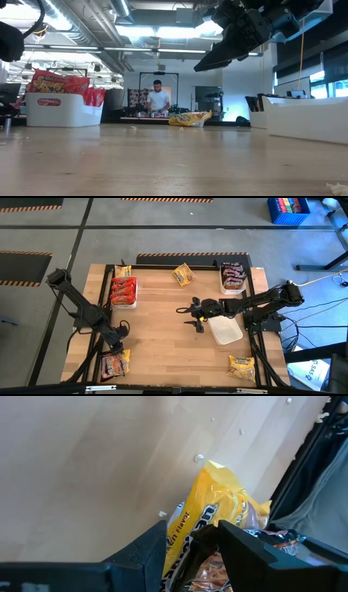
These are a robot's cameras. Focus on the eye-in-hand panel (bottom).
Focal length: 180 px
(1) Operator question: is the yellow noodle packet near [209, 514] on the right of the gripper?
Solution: yep
